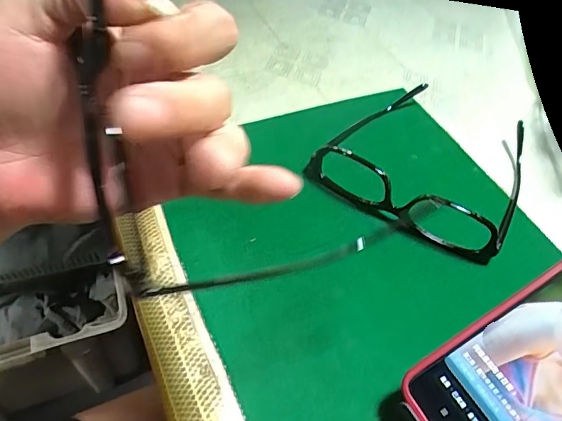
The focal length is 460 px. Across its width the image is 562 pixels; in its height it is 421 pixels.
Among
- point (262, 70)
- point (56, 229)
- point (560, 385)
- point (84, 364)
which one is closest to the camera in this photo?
point (560, 385)

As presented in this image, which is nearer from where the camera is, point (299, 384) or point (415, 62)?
point (299, 384)

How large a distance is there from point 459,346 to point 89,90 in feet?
0.68

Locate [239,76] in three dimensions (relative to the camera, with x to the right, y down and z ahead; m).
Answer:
(-0.040, -0.130, 0.441)

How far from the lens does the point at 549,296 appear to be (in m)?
0.23

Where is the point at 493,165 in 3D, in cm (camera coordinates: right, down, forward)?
(17.7, -3.8, 38.1)

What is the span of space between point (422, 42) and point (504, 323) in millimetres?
364

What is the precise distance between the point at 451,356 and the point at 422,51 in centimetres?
36.4

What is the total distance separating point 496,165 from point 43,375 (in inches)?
34.85

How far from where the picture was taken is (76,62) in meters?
0.17

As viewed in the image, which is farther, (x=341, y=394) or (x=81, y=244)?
(x=81, y=244)

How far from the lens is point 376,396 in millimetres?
255

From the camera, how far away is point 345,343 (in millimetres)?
274

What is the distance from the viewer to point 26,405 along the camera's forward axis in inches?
35.64

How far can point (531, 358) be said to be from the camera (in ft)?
0.73

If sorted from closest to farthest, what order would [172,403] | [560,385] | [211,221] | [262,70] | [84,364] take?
[560,385] < [172,403] < [211,221] < [262,70] < [84,364]

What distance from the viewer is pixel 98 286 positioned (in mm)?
881

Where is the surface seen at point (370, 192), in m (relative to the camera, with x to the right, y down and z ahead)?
(0.070, -0.014, 0.356)

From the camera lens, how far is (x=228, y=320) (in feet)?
0.91

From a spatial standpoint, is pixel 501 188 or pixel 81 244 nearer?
pixel 501 188

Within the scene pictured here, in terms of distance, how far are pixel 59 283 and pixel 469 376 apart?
81.6cm

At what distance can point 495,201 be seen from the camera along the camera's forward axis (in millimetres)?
357

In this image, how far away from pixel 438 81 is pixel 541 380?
12.83 inches
